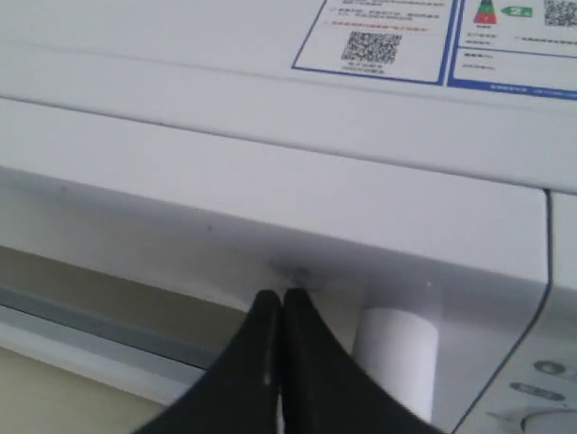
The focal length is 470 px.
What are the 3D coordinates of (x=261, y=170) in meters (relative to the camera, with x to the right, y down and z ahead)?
(-0.007, -0.012, 0.116)

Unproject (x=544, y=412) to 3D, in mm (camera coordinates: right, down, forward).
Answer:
(71, 54, 133)

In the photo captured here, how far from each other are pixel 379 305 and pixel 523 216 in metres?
0.04

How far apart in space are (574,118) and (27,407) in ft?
1.23

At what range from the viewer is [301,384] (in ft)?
0.26

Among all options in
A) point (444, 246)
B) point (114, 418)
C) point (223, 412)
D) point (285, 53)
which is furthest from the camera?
point (114, 418)

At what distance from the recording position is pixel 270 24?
0.16 m

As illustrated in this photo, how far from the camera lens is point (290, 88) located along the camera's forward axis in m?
0.14

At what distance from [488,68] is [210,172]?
84 millimetres

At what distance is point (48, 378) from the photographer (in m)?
0.35

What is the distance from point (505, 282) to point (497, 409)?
0.212ft

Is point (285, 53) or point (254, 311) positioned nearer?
point (254, 311)

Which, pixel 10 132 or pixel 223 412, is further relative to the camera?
pixel 10 132

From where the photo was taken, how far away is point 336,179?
4.43 inches

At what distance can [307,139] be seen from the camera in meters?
0.12

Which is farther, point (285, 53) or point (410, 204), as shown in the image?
point (285, 53)

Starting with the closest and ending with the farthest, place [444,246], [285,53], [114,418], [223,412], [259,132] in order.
1. [223,412]
2. [444,246]
3. [259,132]
4. [285,53]
5. [114,418]

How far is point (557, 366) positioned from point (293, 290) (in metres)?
0.06

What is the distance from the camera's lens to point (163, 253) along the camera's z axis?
0.13 m

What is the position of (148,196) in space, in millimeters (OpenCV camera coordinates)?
(-34, -5, 114)

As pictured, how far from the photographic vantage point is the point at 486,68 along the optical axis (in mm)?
133

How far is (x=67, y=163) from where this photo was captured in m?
0.12
